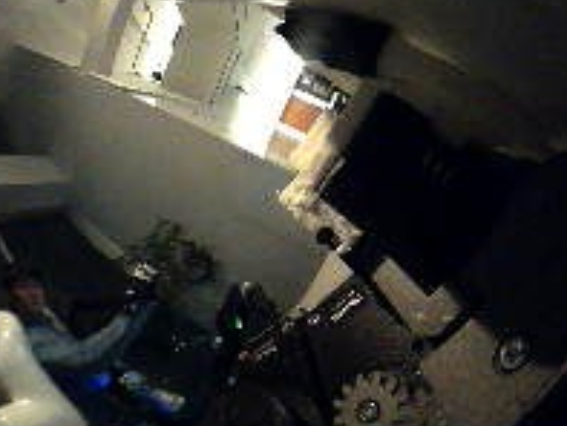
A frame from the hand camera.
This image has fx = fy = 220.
Q: Find the depth of the spot at <177, 156>.
A: roughly 1.64m
Q: For this photo, is the spot at <223, 266> or the spot at <263, 93> closer to the camera?
A: the spot at <223, 266>
Q: Which is the more faraway one, the spot at <200, 289> or the spot at <243, 99>?
A: the spot at <243, 99>
Q: Is the separation between the spot at <96, 223> and the camera under 3m? Return a boolean.
A: true
Q: Tell me how far into the scene the spot at <116, 7> sits, measured from the camera.
A: roughly 1.03m
Q: Find the real distance, not the image one, between the spot at <96, 223> and the spot at <116, 7>.
A: roughly 2.45m
